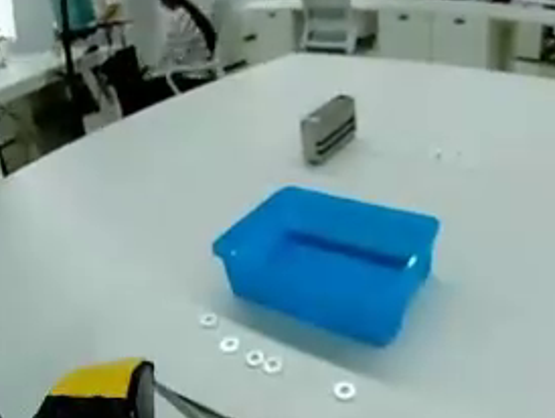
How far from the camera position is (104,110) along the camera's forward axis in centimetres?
236.9

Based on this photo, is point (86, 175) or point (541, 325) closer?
point (541, 325)

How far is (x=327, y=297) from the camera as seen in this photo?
1.030 feet

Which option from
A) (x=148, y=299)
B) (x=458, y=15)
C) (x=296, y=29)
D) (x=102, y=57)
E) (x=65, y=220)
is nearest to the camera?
(x=148, y=299)

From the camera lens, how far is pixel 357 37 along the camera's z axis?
2.99 metres

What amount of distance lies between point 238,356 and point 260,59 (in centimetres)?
354.7

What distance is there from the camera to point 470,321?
31.3 centimetres

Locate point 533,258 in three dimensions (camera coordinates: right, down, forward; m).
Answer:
(0.243, 0.054, 0.359)

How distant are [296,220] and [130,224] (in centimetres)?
21.9

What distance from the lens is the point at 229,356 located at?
0.33 meters

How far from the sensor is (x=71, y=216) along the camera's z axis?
1.814 feet

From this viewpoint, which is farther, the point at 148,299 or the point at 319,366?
the point at 148,299

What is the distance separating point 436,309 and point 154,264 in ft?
0.93

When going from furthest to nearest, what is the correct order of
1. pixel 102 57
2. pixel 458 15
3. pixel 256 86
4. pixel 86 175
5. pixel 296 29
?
pixel 296 29
pixel 458 15
pixel 102 57
pixel 256 86
pixel 86 175

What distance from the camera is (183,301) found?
39.1 cm

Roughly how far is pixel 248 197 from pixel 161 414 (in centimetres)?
31.0

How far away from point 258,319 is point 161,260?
0.14 m

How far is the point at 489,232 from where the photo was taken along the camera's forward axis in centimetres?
41.0

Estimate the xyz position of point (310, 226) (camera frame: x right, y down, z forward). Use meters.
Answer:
(0.034, 0.018, 0.440)

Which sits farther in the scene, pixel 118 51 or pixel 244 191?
pixel 118 51

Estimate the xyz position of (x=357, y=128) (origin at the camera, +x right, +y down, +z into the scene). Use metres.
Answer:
(0.132, -0.133, 0.695)

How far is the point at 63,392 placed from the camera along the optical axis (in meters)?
0.09

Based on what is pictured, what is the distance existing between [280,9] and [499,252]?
10.677 ft
